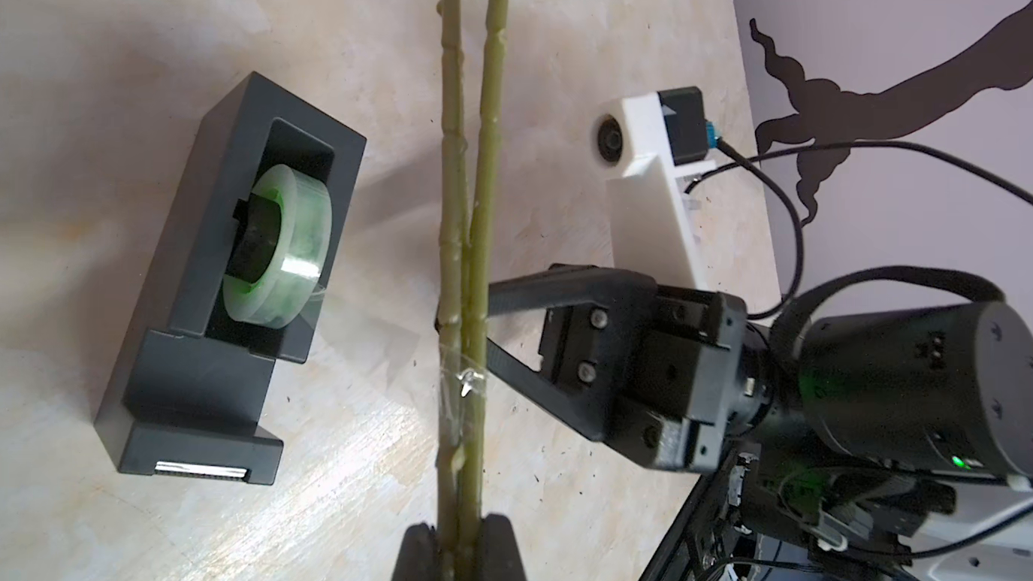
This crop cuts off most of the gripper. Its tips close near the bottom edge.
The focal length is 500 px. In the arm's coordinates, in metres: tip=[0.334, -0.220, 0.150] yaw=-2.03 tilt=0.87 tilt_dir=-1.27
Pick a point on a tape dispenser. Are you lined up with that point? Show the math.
Tape dispenser: at (218, 298)
Going straight down, the gripper lands at: (275, 461)
Offset right in the picture: about -0.017 m
Offset up in the picture: about 0.048 m
Picture right, in the arm's axes = (cos(yaw), sin(yaw)) = (cos(-2.03), sin(-2.03)) = (-0.443, -0.896)
Picture up, in the arm's axes = (-sin(yaw), cos(yaw)) = (0.896, -0.443)
Move = offset right * picture right + offset up * picture up = -0.017 * (-0.443, -0.896) + 0.048 * (0.896, -0.443) = (0.051, -0.006) m
Target = tip + move = (0.334, -0.220) + (0.051, -0.006) = (0.385, -0.226) m
Distance to move = sqrt(0.051^2 + (-0.006)^2) = 0.051 m
Lined up (within 0.02 m)? 0.051 >= 0.02, so no
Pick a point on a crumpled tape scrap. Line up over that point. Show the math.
Crumpled tape scrap: at (461, 384)
Going straight down, the gripper lands at: (275, 461)
Offset right in the picture: about -0.006 m (measured parallel to the ground, though from here the point appears right of the landing spot)
Offset up in the picture: about 0.032 m
Picture right, in the arm's axes = (cos(yaw), sin(yaw)) = (cos(-2.03), sin(-2.03)) = (-0.443, -0.896)
Picture up, in the arm's axes = (-sin(yaw), cos(yaw)) = (0.896, -0.443)
Move = offset right * picture right + offset up * picture up = -0.006 * (-0.443, -0.896) + 0.032 * (0.896, -0.443) = (0.031, -0.009) m
Target = tip + move = (0.334, -0.220) + (0.031, -0.009) = (0.365, -0.229) m
Distance to move = sqrt(0.031^2 + (-0.009)^2) = 0.032 m
Lined up before the move (within 0.02 m)? 0.032 >= 0.02, so no
